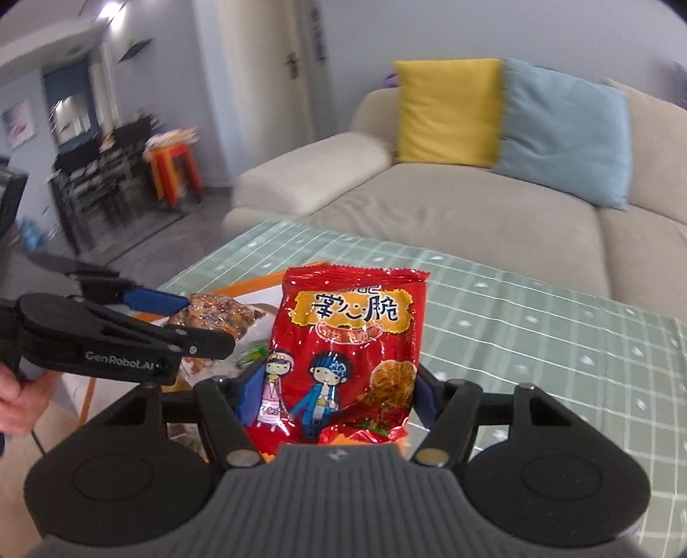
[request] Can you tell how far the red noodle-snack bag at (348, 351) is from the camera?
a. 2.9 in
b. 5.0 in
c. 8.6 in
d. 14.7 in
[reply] b.
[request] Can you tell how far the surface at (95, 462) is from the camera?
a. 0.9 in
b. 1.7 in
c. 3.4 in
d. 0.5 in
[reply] b.
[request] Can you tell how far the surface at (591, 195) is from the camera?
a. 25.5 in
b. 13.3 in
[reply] a.
